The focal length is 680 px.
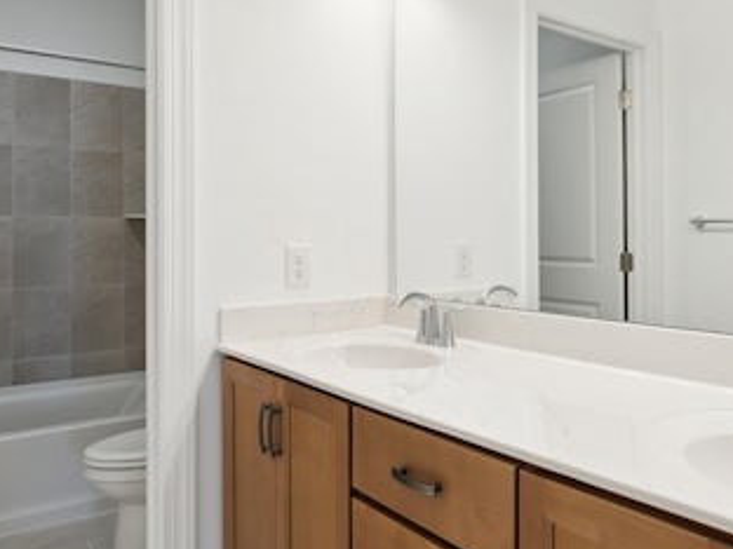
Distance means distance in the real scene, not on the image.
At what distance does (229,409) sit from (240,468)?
154mm

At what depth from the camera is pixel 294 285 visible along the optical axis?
199 cm

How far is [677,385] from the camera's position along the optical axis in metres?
1.27

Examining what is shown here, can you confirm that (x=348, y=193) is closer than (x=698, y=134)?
No

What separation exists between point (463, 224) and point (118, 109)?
2334mm

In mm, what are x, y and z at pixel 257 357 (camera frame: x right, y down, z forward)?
(-244, 192, 1669)

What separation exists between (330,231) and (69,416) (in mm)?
2004

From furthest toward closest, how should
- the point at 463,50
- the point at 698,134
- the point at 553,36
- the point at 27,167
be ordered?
the point at 27,167 > the point at 463,50 > the point at 553,36 > the point at 698,134

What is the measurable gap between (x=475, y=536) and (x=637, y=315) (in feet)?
2.19

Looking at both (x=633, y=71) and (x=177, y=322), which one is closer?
(x=633, y=71)

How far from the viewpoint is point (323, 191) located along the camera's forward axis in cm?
202

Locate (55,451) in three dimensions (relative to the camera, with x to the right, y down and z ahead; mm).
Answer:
(-1194, 686, 2929)

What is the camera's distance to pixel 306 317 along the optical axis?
2.00 metres

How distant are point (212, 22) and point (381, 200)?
0.70 m

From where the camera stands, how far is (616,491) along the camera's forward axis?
79cm

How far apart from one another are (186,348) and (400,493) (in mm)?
857

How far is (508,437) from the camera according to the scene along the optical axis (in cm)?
96

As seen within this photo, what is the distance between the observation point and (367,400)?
1243 mm

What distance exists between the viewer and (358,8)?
6.72 feet

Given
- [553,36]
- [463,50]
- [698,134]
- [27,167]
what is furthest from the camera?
[27,167]

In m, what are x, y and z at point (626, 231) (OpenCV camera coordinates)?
(0.59, -0.10, 1.46)

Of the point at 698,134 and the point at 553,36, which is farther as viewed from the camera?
the point at 553,36

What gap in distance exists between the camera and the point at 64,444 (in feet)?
9.68
